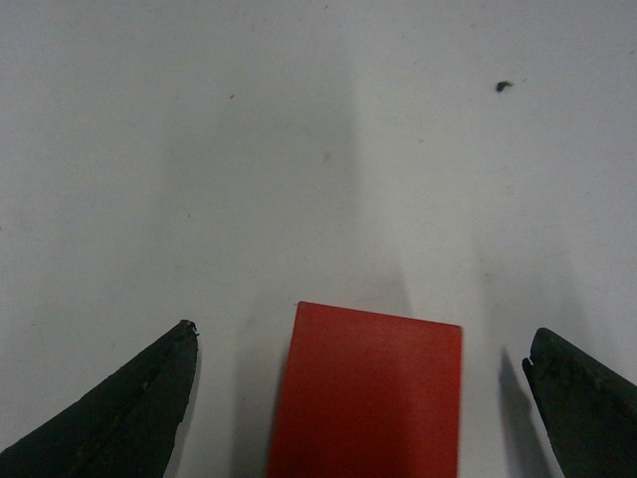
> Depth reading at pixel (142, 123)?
14.3 cm
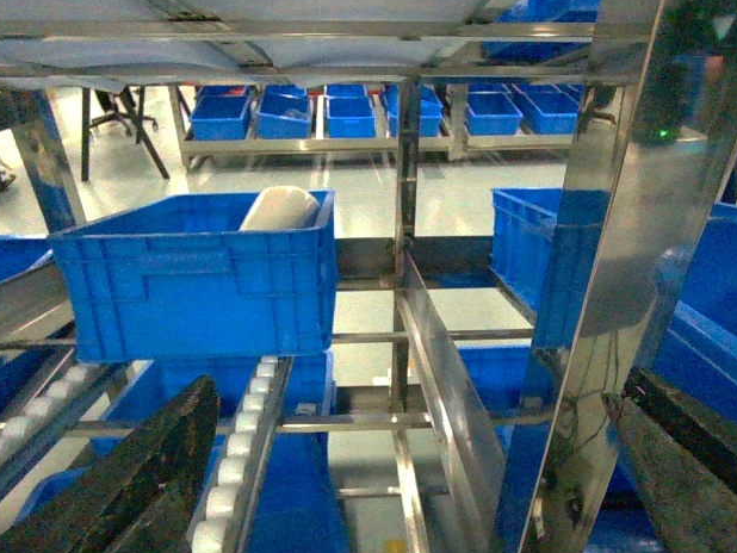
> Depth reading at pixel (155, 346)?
59.0 cm
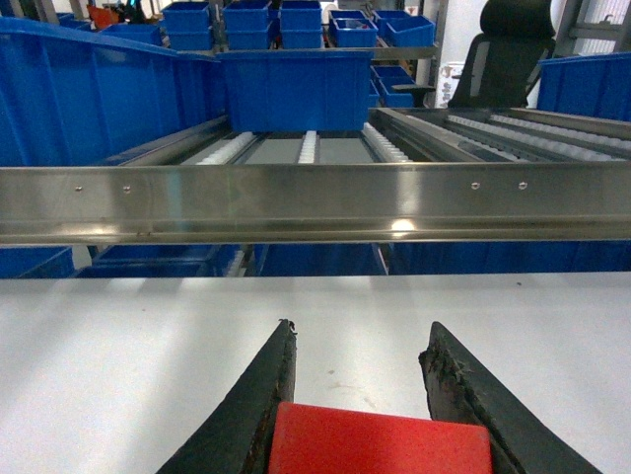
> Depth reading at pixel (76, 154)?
52.0 cm
